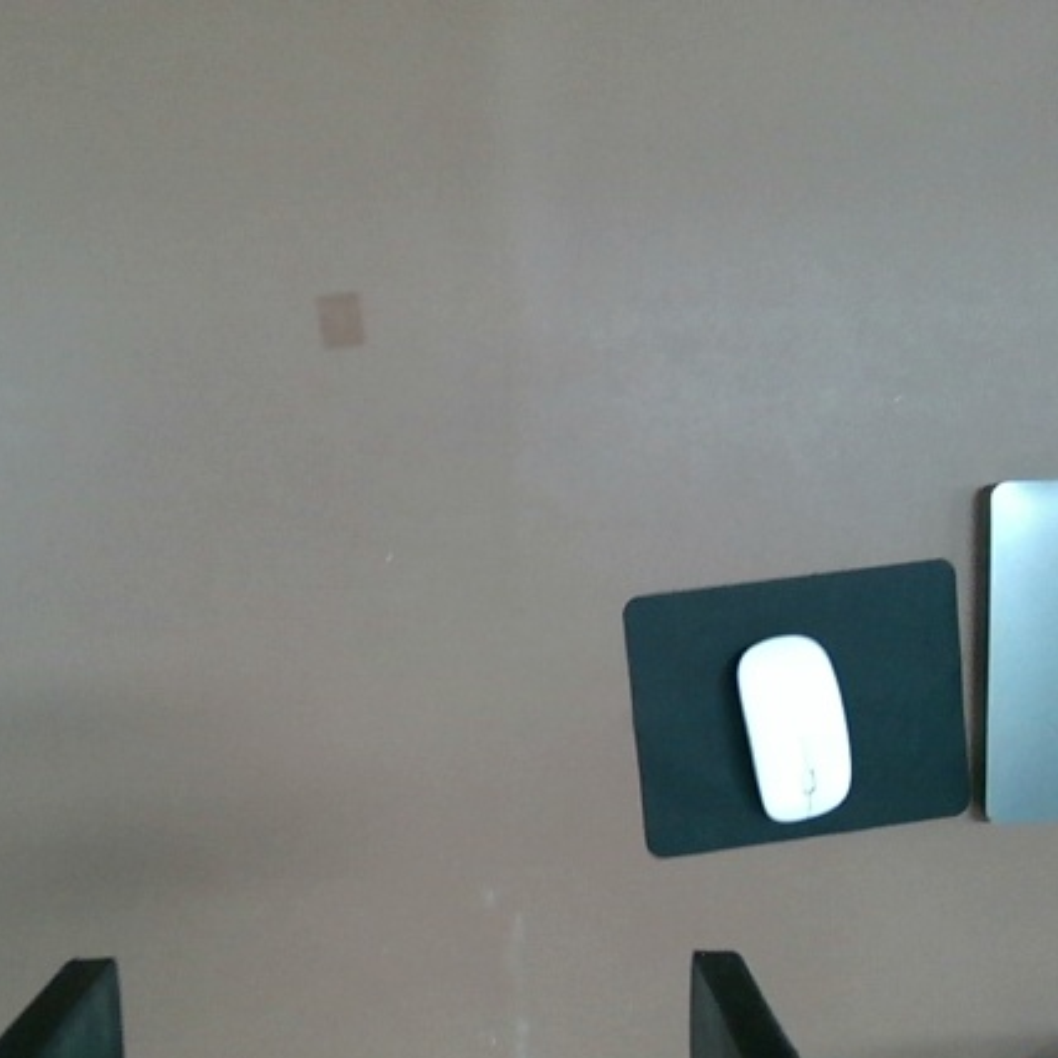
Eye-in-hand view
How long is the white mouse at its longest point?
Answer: approx. 4.2 inches
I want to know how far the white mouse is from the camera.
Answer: approx. 22.3 inches
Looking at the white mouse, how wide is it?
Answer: approx. 2.3 inches
